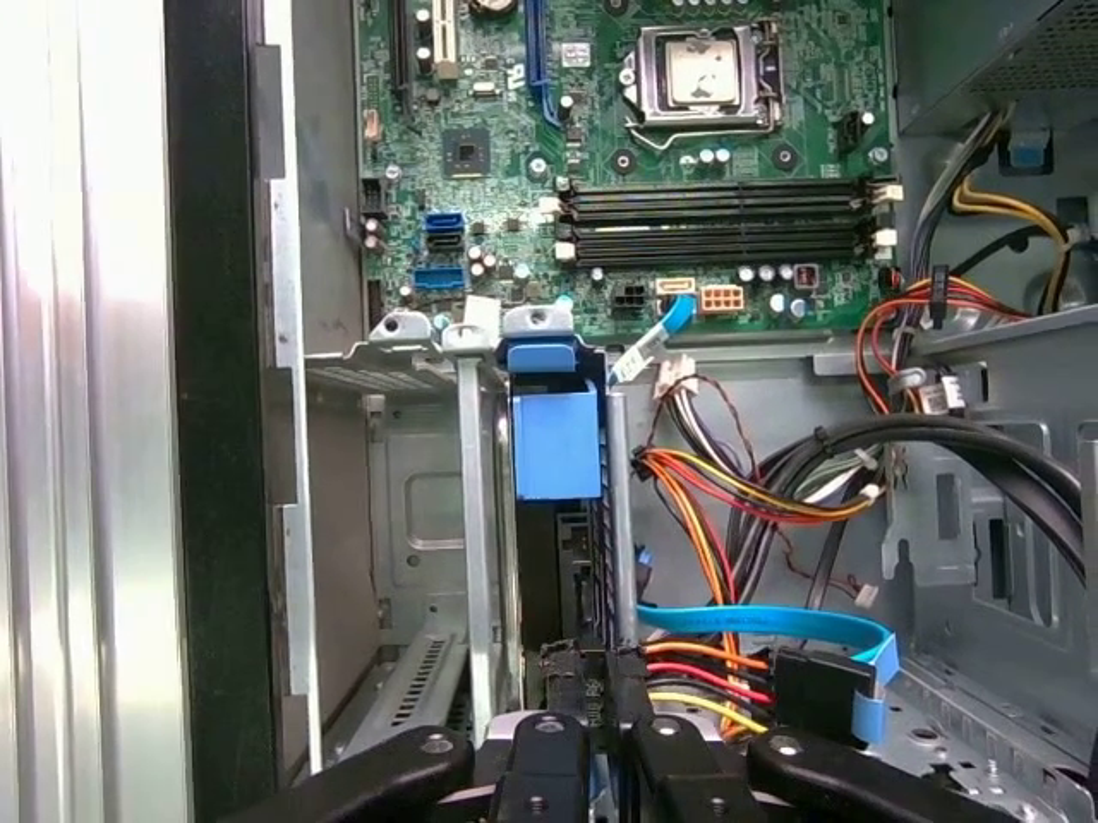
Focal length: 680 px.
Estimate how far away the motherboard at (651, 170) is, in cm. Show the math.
Real span ≈ 24.6 cm
Edges: (362, 170), (891, 170)
Span in pixels = 891 − 362 = 529 px
Distance from the camera = focal length × real span / span in pixels = 680 × 24.6 / 529 = 31.6 cm
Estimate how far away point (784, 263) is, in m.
0.311
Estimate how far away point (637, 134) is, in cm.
31.3
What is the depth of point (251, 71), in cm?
15.6
